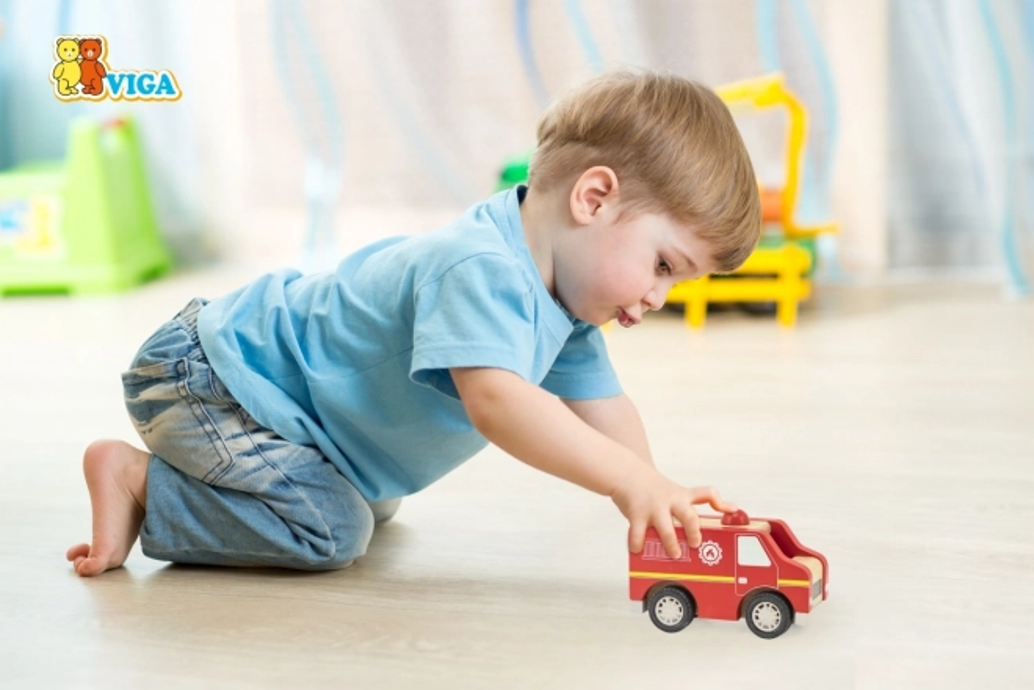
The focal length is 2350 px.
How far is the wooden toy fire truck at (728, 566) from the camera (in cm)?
157.3
